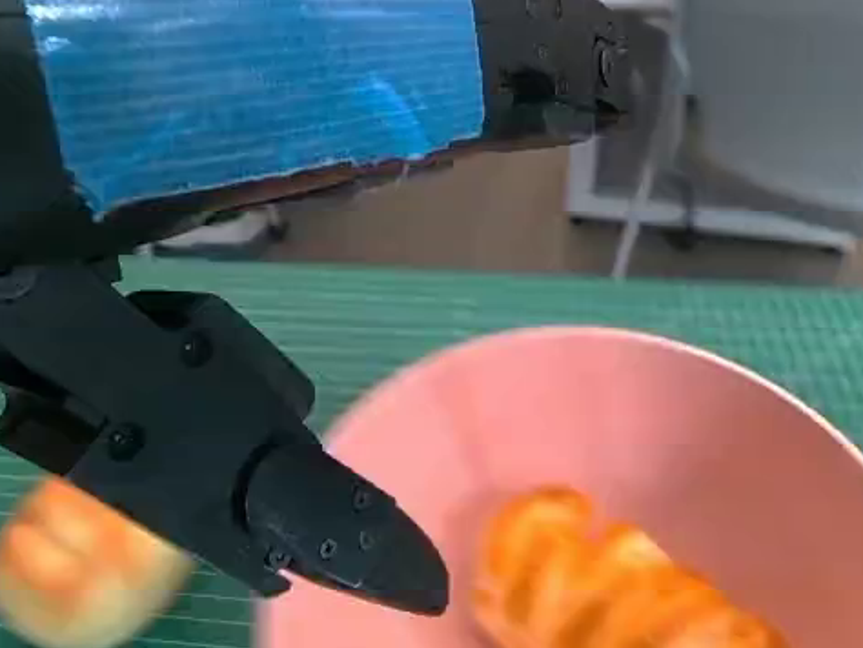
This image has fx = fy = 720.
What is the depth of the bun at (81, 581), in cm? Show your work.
Physical size ≈ 6.9 cm
Endpoints: (1, 532), (147, 622)
Size in the image = √((147 − 1)² + (622 − 532)²) = 172 px
Distance = focal length × physical size ÷ size in the image = 720 × 6.9 ÷ 172 = 28.9 cm
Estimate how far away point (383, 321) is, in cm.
44.3
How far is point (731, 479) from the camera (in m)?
0.28
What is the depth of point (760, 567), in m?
0.26
